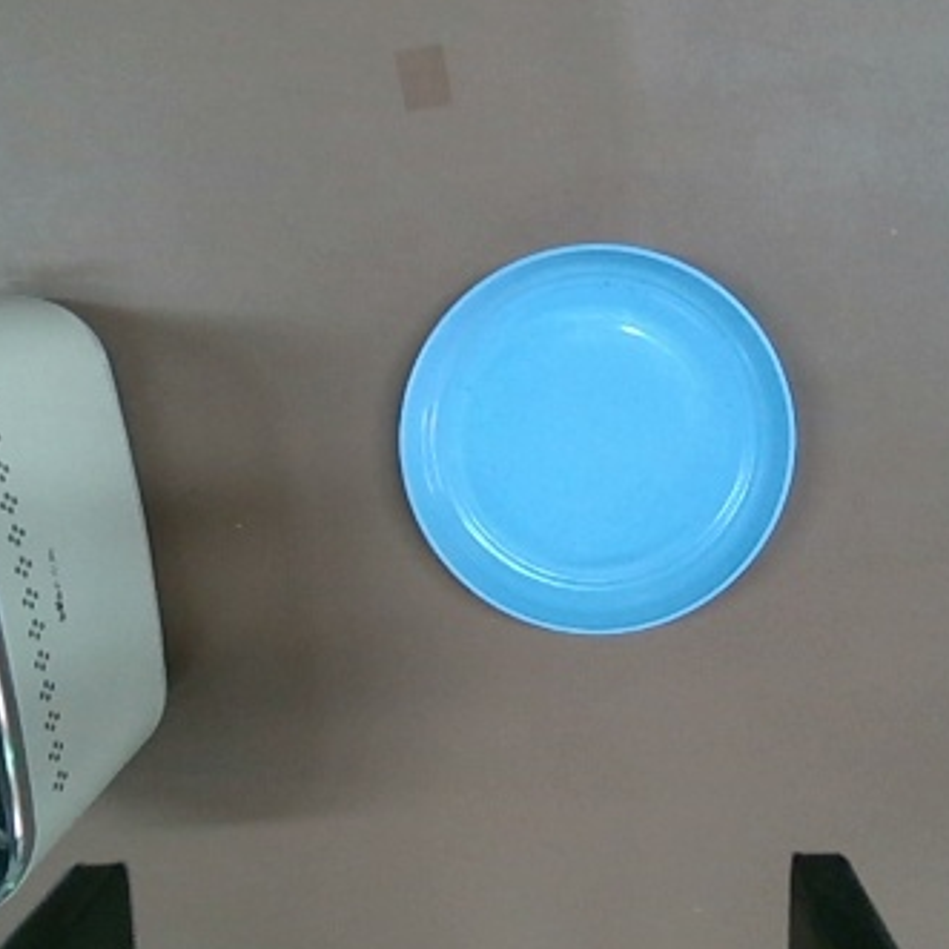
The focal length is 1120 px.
The blue plate at (597, 437): how wide in inches?
=> 7.9 in
What's the camera depth reading for the blue plate at (597, 437) in inches?
=> Roughly 22.7 in from the viewpoint.
